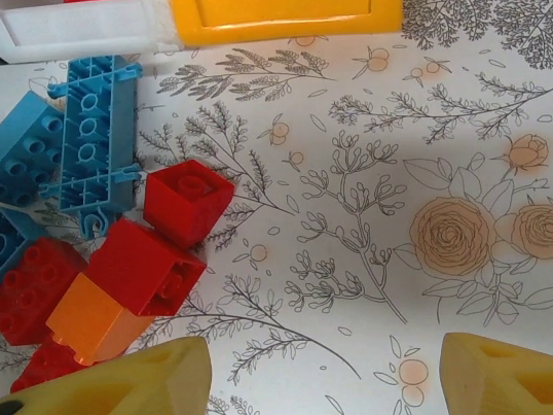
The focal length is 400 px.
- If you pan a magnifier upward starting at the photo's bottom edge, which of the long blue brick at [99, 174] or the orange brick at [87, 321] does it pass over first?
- the orange brick
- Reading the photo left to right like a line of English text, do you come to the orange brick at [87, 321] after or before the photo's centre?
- before
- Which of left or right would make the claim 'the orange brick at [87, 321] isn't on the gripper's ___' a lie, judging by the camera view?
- left
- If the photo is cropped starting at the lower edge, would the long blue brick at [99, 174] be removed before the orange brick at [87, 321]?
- no
